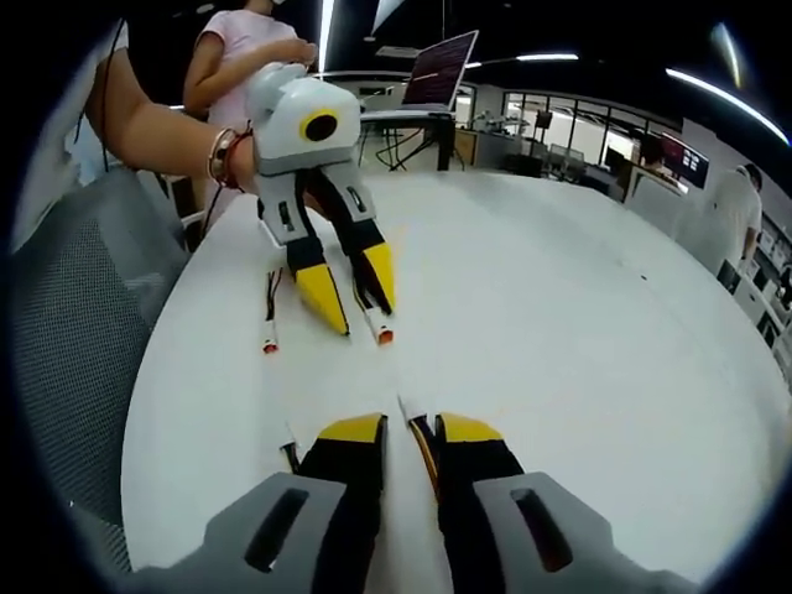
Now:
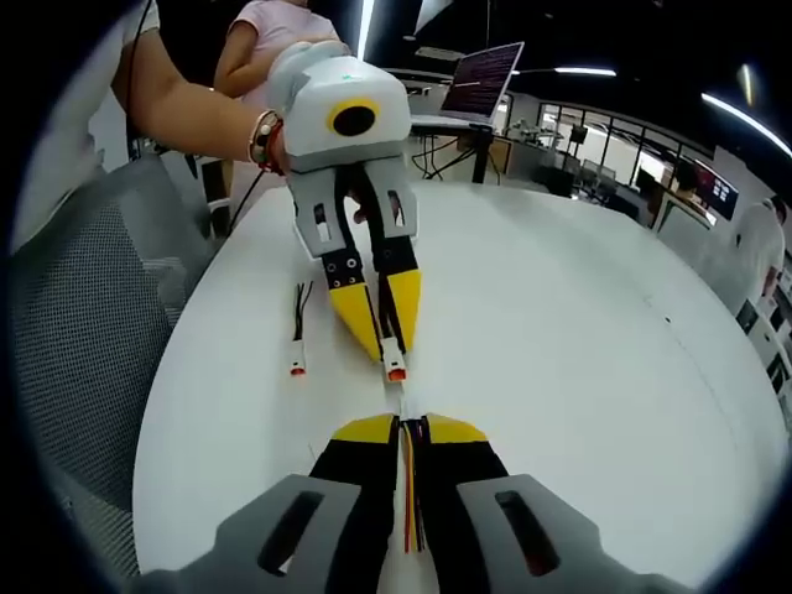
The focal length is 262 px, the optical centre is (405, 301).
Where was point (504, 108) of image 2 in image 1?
[467, 100]
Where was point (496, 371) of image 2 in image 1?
[469, 331]
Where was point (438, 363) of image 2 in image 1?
[409, 328]
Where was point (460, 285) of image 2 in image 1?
[427, 258]
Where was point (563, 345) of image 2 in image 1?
[536, 304]
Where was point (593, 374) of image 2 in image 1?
[571, 329]
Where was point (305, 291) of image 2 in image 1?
[275, 278]
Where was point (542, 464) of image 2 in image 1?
[530, 418]
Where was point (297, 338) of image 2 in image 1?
[269, 318]
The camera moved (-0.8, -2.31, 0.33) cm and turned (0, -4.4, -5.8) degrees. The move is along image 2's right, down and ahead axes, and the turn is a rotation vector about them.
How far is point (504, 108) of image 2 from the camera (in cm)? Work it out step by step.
Match in image 1: (467, 100)
Lens distortion: too large to triangulate
Estimated depth ≈ 432.8 cm
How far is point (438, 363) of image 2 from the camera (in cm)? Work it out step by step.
Match in image 1: (409, 328)
Lens distortion: small
Corrected for the turn = (409, 328) rotated by (0, 4.4, 5.8) degrees = (426, 329)
Parallax in y = 329 - 363 = -34 px
Pixels from centre = 329 - 301 = 28 px
Depth = (focal length × move down - pixels from centre × move ahead) / parallax = (262 × (-2.31) - 28 × 0.33) / (-34) = (-605.22 - 9.24) / (-34) = -614.46 / (-34) = 18.1 cm
